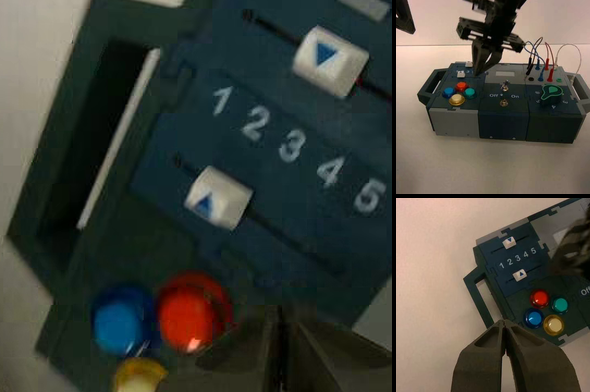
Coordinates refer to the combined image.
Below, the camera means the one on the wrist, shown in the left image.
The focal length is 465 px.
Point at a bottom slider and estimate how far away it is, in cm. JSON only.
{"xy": [219, 197], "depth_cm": 15.2}
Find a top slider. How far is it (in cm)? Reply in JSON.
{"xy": [331, 61], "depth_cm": 12.9}
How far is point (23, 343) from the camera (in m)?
0.351
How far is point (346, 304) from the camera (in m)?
0.158
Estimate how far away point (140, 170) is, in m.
0.179
